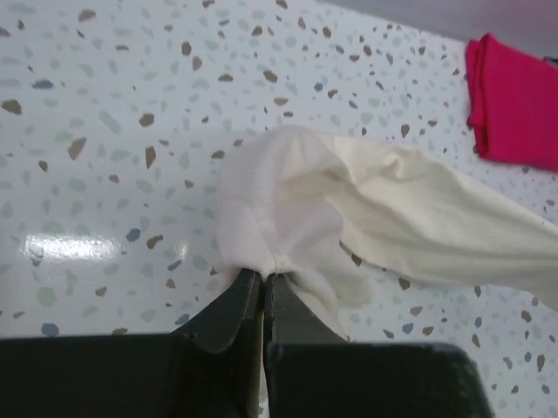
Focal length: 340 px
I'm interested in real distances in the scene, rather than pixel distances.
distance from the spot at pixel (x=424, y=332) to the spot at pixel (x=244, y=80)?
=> approximately 16.0 inches
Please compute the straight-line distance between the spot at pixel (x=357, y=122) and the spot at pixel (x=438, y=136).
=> approximately 5.7 inches
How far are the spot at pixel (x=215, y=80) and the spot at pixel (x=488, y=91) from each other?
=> approximately 17.4 inches
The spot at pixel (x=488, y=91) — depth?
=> approximately 21.8 inches
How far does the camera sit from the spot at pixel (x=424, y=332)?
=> approximately 17.5 inches
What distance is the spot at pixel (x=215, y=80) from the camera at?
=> approximately 17.0 inches
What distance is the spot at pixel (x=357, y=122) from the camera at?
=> approximately 19.3 inches
